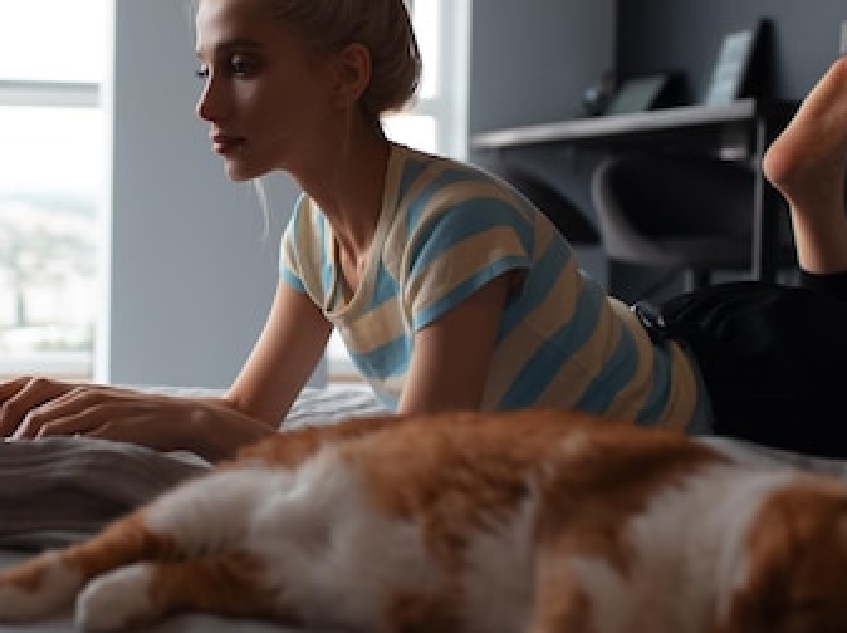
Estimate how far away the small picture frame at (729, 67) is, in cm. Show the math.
Opposite edges: (765, 20), (704, 105)
Real span: about 34.3 cm
Apparent span = sqrt((765 - 704)^2 + (105 - 20)^2) = 105 px
Focal length: about 1330 px
Distance = focal length * real span / apparent span = 1330 * 34.3 / 105 = 434.5 cm
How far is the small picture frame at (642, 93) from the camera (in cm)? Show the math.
Opposite edges: (605, 113), (670, 76)
Real span: about 27.5 cm
Apparent span = sqrt((670 - 605)^2 + (113 - 76)^2) = 75 px
Distance = focal length * real span / apparent span = 1330 * 27.5 / 75 = 487.7 cm
